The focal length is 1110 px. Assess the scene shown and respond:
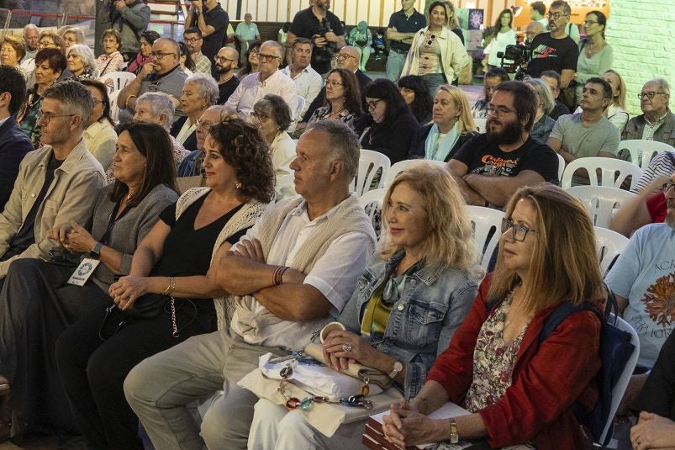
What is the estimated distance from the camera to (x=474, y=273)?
3377mm

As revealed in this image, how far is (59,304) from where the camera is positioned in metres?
4.10

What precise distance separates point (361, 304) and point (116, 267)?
1.05m

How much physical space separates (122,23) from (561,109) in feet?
17.4

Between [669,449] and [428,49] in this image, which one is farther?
[428,49]

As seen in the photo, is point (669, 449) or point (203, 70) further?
point (203, 70)

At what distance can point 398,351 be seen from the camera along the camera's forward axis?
332cm

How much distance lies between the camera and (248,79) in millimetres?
8330

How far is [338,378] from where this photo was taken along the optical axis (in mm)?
3099

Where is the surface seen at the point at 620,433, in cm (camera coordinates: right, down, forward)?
(90, 66, 362)

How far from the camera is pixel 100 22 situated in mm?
12338

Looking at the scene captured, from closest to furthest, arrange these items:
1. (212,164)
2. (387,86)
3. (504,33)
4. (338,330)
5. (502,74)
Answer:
(338,330) → (212,164) → (387,86) → (502,74) → (504,33)

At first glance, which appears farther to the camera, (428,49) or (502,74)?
(428,49)

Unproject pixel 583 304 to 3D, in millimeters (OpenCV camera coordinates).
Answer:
(630, 200, 2901)

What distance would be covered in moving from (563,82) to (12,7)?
719 inches

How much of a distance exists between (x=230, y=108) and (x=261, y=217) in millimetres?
3601

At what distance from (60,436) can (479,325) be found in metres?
1.94

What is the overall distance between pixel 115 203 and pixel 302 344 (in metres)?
1.21

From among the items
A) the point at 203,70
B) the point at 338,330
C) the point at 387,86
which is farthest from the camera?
the point at 203,70

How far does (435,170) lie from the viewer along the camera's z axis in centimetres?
333

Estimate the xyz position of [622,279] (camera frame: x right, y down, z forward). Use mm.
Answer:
(950, 179, 3775)

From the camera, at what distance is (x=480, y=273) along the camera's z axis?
11.1 ft

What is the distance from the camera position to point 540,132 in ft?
21.8
